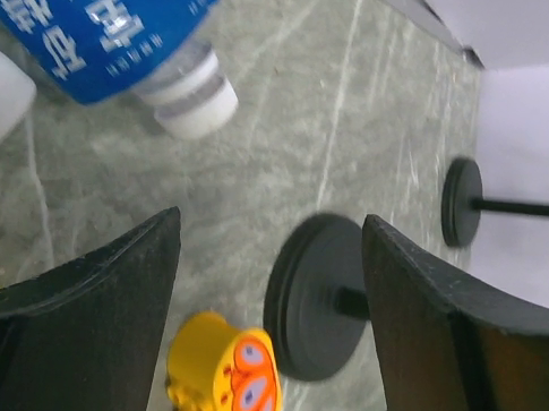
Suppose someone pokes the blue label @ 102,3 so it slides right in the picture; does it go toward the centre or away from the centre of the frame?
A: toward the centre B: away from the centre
A: toward the centre
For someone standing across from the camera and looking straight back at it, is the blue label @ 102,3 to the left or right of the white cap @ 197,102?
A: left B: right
B: right
